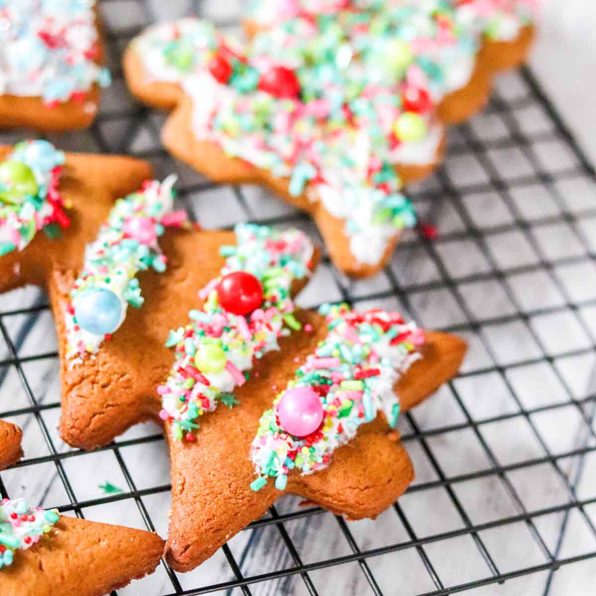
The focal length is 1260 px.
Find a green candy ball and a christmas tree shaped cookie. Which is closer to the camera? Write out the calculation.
Green candy ball: at (397, 56), depth ≈ 26.0 cm
Christmas tree shaped cookie: at (250, 382), depth ≈ 22.1 cm
Comparison: 22.1 < 26.0
Answer: christmas tree shaped cookie
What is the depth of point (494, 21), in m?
0.272
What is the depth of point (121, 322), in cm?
22.0
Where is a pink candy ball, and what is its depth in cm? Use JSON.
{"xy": [300, 411], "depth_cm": 21.1}
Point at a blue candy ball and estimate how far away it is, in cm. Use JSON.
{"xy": [98, 311], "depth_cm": 21.3}
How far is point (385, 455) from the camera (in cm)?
22.0
